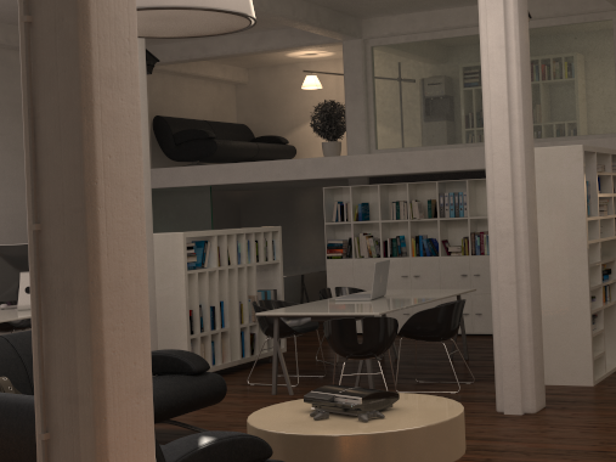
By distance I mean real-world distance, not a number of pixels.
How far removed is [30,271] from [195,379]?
5.27 m

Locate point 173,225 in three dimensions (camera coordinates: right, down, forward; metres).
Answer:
(-2.41, -0.10, 19.71)

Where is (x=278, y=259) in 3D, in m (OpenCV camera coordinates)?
(-0.41, 0.40, 15.50)

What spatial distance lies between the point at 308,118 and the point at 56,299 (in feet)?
61.0

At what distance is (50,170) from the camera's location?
5008 mm

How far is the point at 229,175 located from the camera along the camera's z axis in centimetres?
1862

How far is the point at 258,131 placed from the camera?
2397 centimetres

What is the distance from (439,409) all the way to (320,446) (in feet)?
3.65

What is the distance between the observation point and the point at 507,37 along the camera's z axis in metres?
10.5

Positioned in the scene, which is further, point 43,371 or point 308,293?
point 308,293

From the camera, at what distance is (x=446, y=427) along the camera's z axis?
7.60 metres

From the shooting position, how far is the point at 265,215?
24.0 metres

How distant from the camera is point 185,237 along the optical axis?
1350cm

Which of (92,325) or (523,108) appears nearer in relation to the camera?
(92,325)

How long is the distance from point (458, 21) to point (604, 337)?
22.7 feet

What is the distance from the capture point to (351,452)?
732 centimetres

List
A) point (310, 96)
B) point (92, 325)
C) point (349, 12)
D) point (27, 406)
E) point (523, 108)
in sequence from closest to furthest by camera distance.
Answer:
point (92, 325) → point (27, 406) → point (523, 108) → point (349, 12) → point (310, 96)

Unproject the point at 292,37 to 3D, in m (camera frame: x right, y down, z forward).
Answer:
(-0.27, -3.41, 18.94)

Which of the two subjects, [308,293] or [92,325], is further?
[308,293]

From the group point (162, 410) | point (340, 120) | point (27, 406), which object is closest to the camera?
point (27, 406)

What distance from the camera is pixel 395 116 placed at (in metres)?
18.2

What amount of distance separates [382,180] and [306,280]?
5769mm

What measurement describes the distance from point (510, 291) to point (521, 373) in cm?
82
